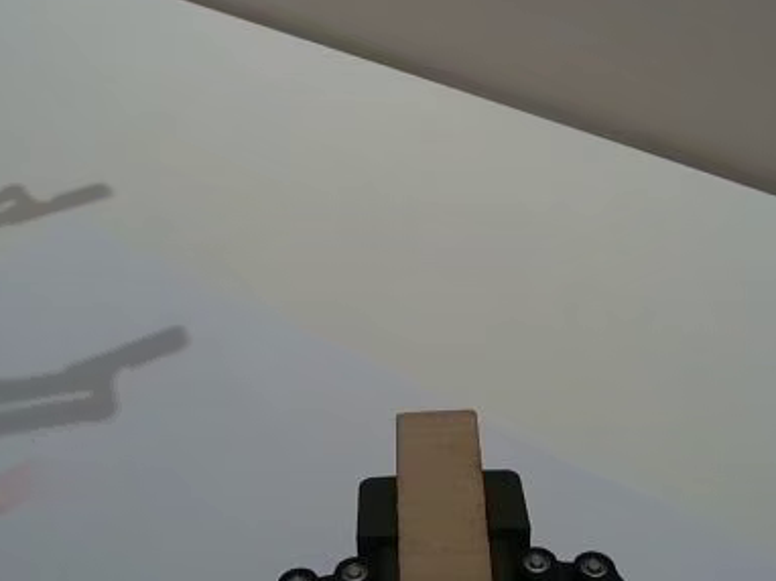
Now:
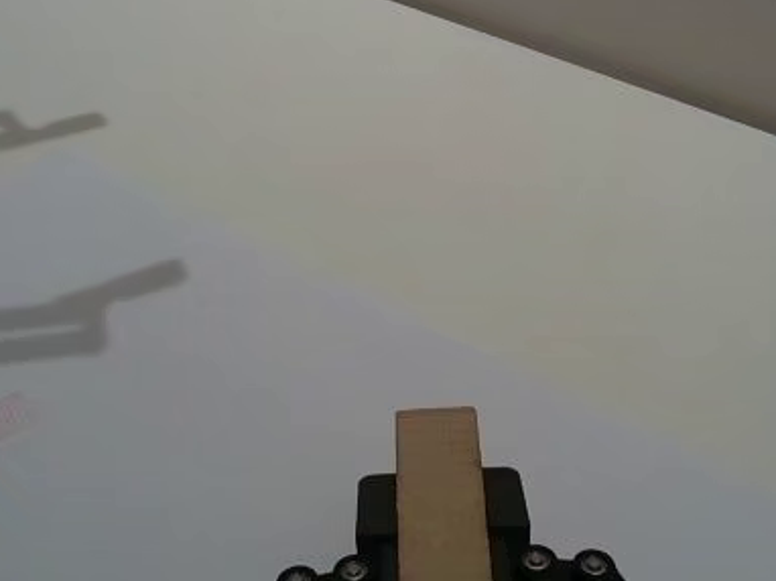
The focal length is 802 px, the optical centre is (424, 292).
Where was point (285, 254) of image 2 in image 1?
[282, 319]
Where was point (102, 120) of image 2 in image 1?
[108, 191]
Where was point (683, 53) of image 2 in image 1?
[657, 110]
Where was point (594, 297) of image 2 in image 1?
[573, 352]
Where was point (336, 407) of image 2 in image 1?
[331, 465]
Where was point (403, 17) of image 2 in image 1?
[391, 80]
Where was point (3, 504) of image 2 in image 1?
[22, 567]
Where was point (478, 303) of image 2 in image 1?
[464, 361]
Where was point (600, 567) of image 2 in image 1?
on the gripper
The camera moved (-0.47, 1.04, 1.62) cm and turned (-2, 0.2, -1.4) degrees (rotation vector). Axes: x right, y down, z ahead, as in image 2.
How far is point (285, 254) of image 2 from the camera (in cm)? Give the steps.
Same point in image 1: (282, 319)
Lens distortion: small
Without the rotation = (282, 319) rotated by (2, -0.2, 1.4) degrees = (279, 287)
Parallax in y = 287 − 254 = 33 px
Pixels from centre = 287 − 292 = -5 px
Depth = (focal length × move down − pixels from centre × move ahead) ÷ parallax = (802 × 1.04 − (-5) × 1.62) ÷ 33 = (834.08 − (-8.1)) ÷ 33 = 842.18 ÷ 33 = 25.5 cm
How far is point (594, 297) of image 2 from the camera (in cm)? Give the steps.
Same point in image 1: (573, 352)
Lens distortion: small
Without the rotation = (573, 352) rotated by (2, -0.2, 1.4) degrees = (569, 327)
Parallax in y = 327 − 297 = 30 px
Pixels from centre = 327 − 292 = 35 px
Depth = (focal length × move down − pixels from centre × move ahead) ÷ parallax = (802 × 1.04 − 35 × 1.62) ÷ 30 = (834.08 − 56.7) ÷ 30 = 777.38 ÷ 30 = 25.9 cm
